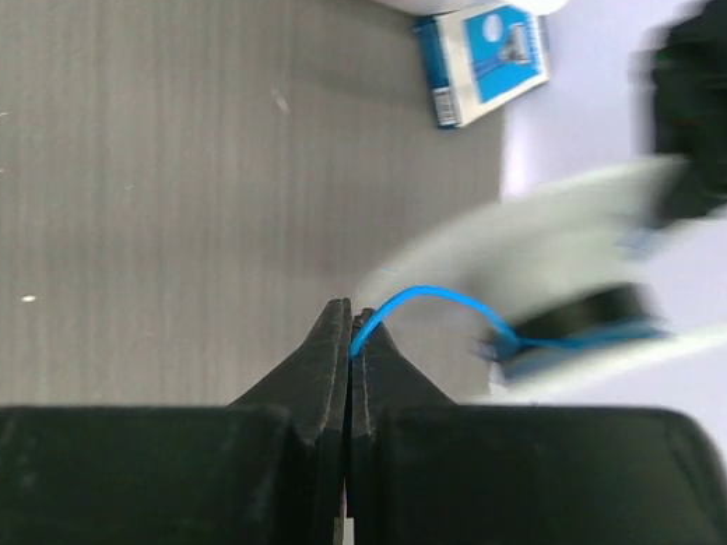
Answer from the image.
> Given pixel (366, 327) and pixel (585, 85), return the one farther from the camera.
pixel (585, 85)
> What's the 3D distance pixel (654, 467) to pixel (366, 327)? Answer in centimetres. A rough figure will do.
9
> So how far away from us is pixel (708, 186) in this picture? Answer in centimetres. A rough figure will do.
17
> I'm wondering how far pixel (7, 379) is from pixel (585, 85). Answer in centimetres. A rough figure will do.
64
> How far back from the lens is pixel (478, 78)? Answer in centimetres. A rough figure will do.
58
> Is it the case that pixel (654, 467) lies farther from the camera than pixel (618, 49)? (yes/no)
No
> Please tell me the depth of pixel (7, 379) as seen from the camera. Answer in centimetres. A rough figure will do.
34
